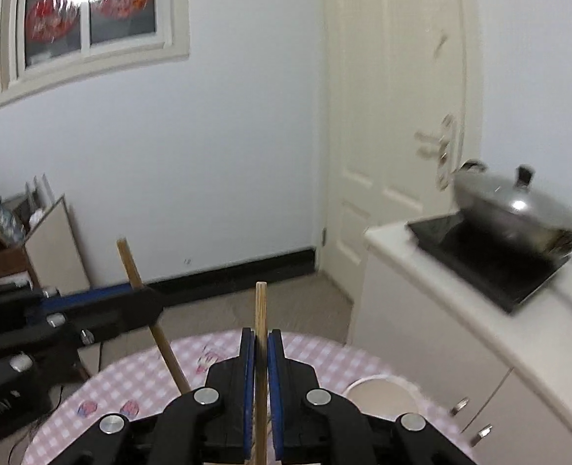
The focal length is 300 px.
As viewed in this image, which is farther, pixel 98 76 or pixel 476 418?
pixel 98 76

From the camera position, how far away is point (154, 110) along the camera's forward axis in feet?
4.19

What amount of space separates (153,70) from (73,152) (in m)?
0.55

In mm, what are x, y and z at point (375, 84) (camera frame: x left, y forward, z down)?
(-386, 1144, -627)

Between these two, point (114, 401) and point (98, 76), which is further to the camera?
point (98, 76)

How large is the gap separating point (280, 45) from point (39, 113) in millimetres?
1253

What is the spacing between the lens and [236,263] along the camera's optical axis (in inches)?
69.95

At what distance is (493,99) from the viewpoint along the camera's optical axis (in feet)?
2.22

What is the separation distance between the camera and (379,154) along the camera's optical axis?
48.77 inches

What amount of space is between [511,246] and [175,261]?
156.9 cm

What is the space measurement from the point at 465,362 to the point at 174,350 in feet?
1.51

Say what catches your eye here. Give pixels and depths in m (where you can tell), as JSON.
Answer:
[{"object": "table", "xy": [142, 385], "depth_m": 0.346}, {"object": "tilted chopstick", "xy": [171, 360]}, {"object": "white cup", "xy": [378, 395], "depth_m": 0.254}]

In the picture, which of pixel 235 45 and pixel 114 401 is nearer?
pixel 114 401

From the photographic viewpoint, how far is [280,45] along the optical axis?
1372 millimetres

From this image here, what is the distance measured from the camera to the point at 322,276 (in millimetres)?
1855

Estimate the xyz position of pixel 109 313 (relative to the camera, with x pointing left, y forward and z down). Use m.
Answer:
(0.068, 0.101, 0.031)

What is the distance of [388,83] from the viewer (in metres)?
1.07

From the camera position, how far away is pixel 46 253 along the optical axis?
0.89 m
